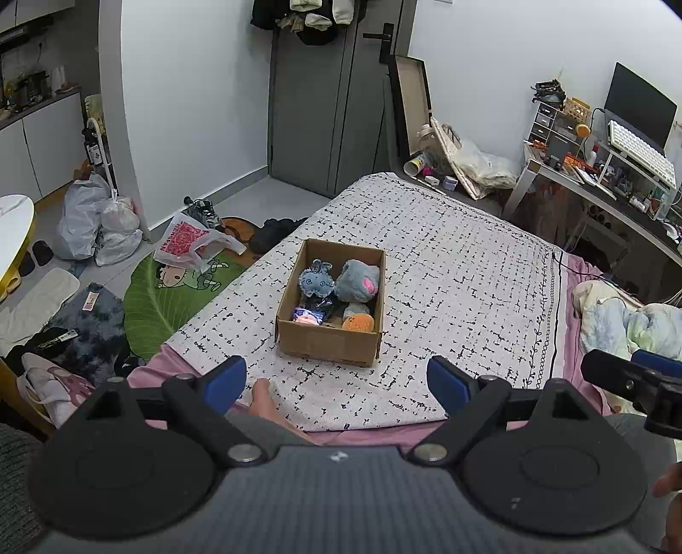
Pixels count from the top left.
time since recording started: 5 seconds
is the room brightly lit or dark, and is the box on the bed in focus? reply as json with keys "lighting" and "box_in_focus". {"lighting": "bright", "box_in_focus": true}
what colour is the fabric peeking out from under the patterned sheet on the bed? it's pink.
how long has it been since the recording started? it's been 5 seconds since the recording started.
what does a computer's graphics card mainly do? it renders images and video so they can be shown on a screen.
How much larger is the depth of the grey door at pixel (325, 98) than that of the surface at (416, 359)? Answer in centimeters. ~95.0 centimeters
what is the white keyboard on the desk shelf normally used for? it's used for typing text and commands into a computer.
